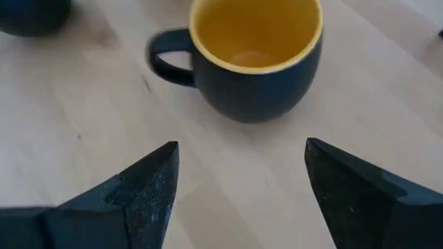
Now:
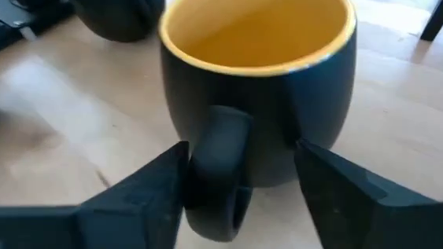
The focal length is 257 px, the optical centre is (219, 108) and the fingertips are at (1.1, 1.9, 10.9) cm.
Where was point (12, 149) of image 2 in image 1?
[86, 40]
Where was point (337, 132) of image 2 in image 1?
[297, 101]
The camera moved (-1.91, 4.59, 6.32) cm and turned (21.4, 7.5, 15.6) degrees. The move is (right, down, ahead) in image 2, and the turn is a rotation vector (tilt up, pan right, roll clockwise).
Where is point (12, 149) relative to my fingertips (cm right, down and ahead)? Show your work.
Same point in image 1: (86, 40)
Lens distortion: small
Corrected for the turn = (86, 40) rotated by (-21.4, -7.5, -15.6) degrees = (39, 181)
Disparity in y = 181 - 149 = 32 px
Pixels from centre = 181 - 108 = 73 px
Depth = (focal length · move down - pixels from centre · move ahead) / disparity = (257 · 4.59 - 73 · 6.32) / 32 = (1179.63 - 461.36) / 32 = 718.27 / 32 = 22.4 cm
Right of the camera ≈ -18.3 cm
Down from the camera ≈ 3.7 cm
Offset = (right, down, depth) - fingertips = (-18.3, 3.7, 22.4) - (1.1, 1.9, 10.9) = (-19.4, 1.8, 11.5) cm
Is that point where the fingertips would close? no
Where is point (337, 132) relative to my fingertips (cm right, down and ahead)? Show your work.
Same point in image 1: (297, 101)
Lens distortion: small
Corrected for the turn = (297, 101) rotated by (-21.4, -7.5, -15.6) degrees = (273, 181)
Disparity in x = 273 - 337 = -64 px
Pixels from centre = 273 - 219 = 54 px
Depth = (focal length · move right - pixels from centre · move ahead) / disparity = (257 · (-1.91) - 54 · 6.32) / (-64) = (-490.87 - 341.28) / (-64) = -832.15 / (-64) = 13.0 cm
Right of the camera = (x - centre x) · depth / focal length = (337 - 219) · 13.0 / 257 = 6.0 cm
Down from the camera = (y - centre y) · depth / focal length = (132 - 108) · 13.0 / 257 = 1.2 cm
Offset = (right, down, depth) - fingertips = (6.0, 1.2, 13.0) - (1.1, 1.9, 10.9) = (4.9, -0.7, 2.1) cm
Is that point where the fingertips would close? no
